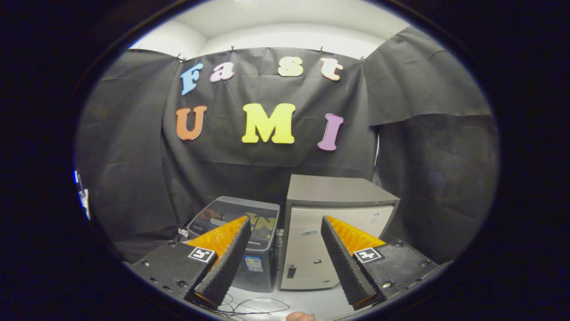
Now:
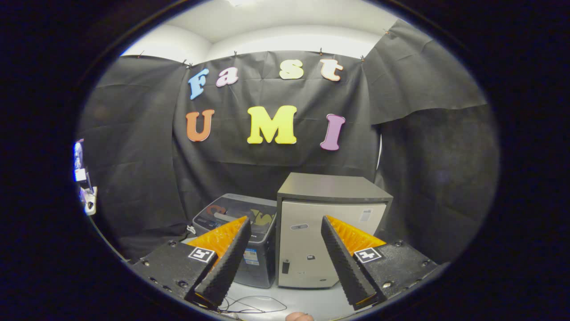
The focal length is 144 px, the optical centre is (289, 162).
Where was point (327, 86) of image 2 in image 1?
[326, 85]
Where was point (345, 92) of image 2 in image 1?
[344, 92]
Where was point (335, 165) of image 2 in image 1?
[332, 165]
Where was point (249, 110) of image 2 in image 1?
[245, 107]
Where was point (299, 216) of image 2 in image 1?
[309, 222]
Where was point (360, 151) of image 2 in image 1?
[358, 152]
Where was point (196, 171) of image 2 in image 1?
[186, 171]
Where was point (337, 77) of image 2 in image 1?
[337, 77]
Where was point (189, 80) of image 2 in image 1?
[182, 75]
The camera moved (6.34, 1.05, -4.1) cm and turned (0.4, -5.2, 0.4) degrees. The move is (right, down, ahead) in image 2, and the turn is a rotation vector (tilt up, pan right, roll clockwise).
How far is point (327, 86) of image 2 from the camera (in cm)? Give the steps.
Match in image 1: (326, 85)
Lens distortion: too large to triangulate
Depth ~ 88.2 cm
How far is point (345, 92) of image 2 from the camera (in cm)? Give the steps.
Match in image 1: (344, 92)
Lens distortion: too large to triangulate
Depth ~ 87.4 cm
